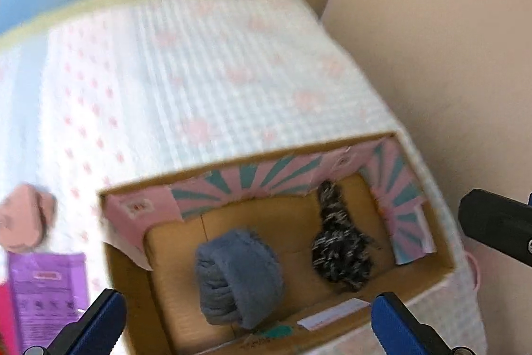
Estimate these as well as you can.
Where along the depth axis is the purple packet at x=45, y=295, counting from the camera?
25.9 cm
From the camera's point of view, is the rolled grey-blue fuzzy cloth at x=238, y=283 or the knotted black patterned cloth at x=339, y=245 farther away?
The knotted black patterned cloth
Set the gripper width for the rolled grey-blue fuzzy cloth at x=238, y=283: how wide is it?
7.6 cm
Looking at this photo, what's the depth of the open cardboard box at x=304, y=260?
32.5 cm
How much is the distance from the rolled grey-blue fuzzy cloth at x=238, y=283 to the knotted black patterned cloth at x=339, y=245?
11.5 cm
